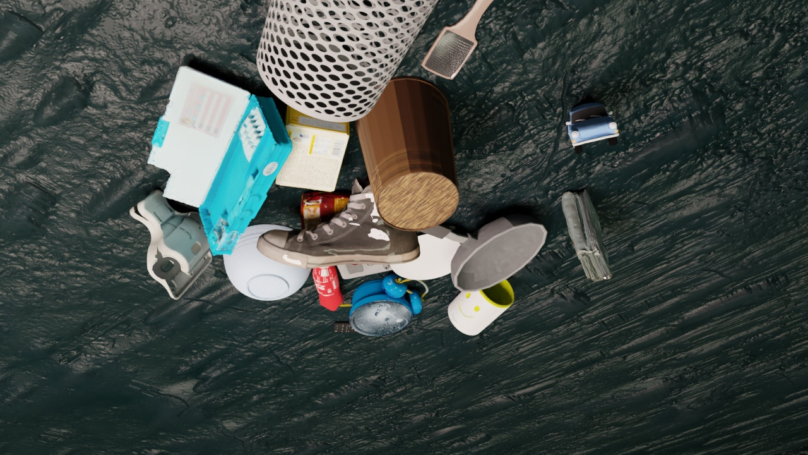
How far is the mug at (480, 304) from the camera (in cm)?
108.8
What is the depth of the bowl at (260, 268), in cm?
95.6
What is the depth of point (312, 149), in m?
0.752
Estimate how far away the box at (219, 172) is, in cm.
77.2
